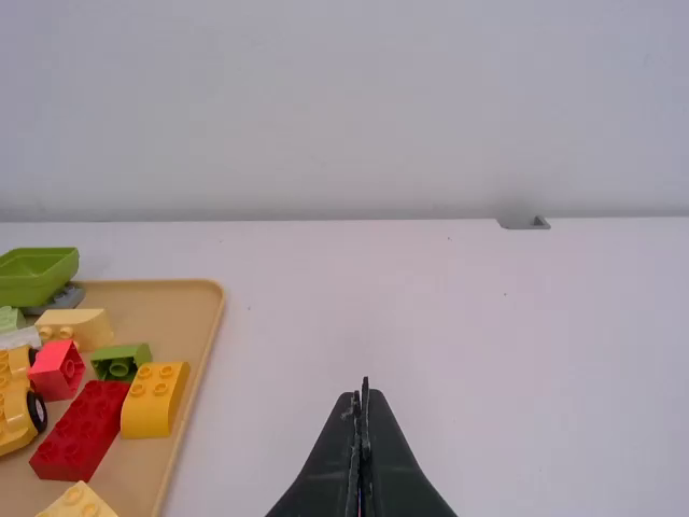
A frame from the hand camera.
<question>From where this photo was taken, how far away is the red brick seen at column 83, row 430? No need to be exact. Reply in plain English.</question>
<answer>Along the camera's viewing axis, the red brick seen at column 83, row 430 is 11 in out.</answer>
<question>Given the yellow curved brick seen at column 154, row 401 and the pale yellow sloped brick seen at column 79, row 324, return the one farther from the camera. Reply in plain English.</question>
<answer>In this photo, of the yellow curved brick seen at column 154, row 401 and the pale yellow sloped brick seen at column 79, row 324, the more distant one is the pale yellow sloped brick.</answer>
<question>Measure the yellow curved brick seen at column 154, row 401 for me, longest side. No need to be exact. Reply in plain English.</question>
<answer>The longest side of the yellow curved brick seen at column 154, row 401 is approximately 2 in.</answer>
